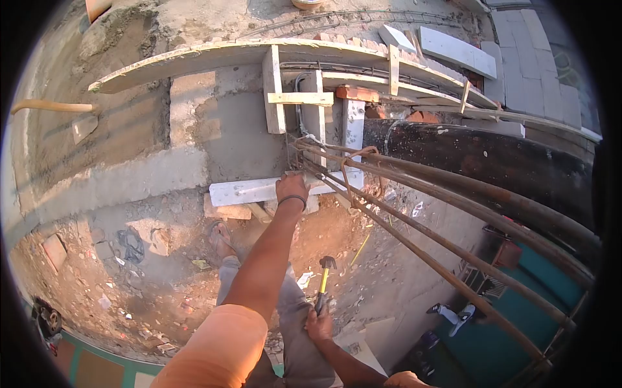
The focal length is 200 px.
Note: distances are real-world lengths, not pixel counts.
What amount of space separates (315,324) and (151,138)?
0.928m

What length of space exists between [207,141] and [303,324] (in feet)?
2.233

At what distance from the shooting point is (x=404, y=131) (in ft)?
1.811

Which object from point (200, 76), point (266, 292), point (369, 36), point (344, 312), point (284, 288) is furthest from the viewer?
point (344, 312)

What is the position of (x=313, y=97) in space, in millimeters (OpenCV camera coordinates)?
(25, -250, 496)

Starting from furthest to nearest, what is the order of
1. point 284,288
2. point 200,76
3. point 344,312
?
1. point 344,312
2. point 284,288
3. point 200,76

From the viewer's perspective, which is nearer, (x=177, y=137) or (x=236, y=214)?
(x=177, y=137)

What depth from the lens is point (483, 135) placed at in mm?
301

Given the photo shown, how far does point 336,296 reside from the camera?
1.295m

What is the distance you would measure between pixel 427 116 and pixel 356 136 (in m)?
0.679

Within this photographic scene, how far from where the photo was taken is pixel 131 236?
729 millimetres

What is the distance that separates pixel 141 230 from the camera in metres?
0.751

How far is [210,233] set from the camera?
844mm

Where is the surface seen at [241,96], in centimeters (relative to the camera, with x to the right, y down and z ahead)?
(-21.6, -32.5, 60.7)

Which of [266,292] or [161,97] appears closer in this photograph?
[266,292]

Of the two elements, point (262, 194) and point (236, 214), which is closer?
point (262, 194)

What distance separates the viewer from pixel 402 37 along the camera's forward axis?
0.755 m

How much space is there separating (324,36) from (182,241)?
112.7 cm

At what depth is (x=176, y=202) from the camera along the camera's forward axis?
0.769m

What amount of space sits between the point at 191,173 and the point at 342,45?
2.181ft

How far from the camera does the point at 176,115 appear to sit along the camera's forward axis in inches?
21.83

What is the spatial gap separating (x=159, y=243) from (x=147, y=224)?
0.118 meters

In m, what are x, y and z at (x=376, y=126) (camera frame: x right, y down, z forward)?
(0.270, -0.238, 0.677)
